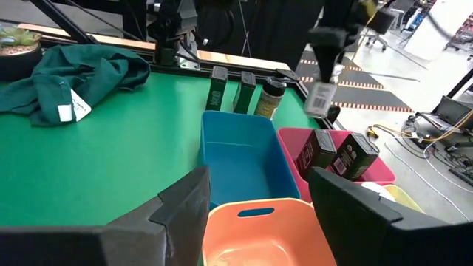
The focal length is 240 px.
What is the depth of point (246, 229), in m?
0.30
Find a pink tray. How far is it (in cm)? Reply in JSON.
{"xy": [294, 146], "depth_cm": 45.7}
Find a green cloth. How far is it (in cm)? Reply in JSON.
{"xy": [70, 85], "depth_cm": 42.0}
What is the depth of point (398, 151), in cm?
236.6
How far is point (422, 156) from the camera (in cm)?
240.3
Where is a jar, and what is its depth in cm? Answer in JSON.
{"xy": [319, 97], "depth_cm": 45.9}
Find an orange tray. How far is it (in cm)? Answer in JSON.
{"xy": [260, 234], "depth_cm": 31.7}
